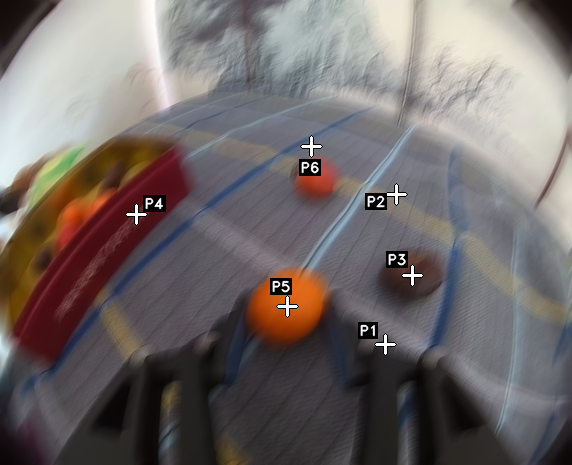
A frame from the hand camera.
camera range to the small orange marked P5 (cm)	9.6
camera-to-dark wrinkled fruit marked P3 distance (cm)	11.1
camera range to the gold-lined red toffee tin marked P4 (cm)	14.6
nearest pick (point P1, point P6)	point P1
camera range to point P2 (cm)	20.1
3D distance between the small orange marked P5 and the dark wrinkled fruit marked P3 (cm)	7.4
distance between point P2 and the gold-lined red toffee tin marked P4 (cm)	24.0
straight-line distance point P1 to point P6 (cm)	24.9
